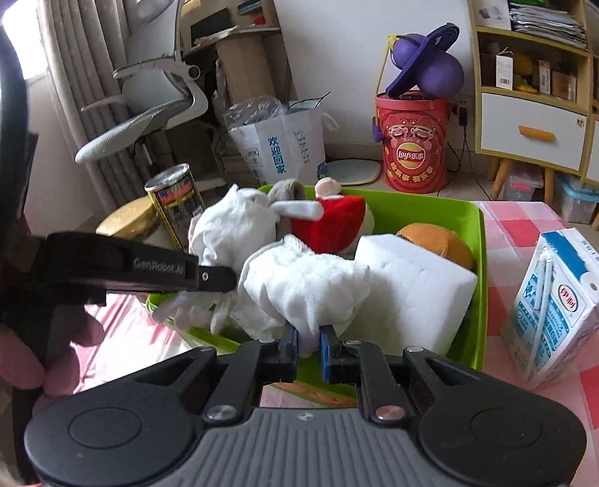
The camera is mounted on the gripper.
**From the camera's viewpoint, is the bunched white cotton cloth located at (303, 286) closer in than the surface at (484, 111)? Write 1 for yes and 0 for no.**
1

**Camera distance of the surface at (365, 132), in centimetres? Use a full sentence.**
From the lens, the surface at (365, 132) is about 117.2 centimetres away.

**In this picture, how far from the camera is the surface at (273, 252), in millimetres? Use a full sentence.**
In this image, the depth of the surface at (273, 252) is roughly 168 millimetres.

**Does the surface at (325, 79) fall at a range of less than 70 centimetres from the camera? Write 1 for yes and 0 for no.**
0

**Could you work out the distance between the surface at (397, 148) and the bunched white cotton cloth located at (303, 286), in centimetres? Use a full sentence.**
The distance from the surface at (397, 148) to the bunched white cotton cloth located at (303, 286) is 91.1 centimetres.

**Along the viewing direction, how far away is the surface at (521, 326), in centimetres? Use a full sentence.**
From the viewpoint of this photo, the surface at (521, 326) is 15.7 centimetres away.

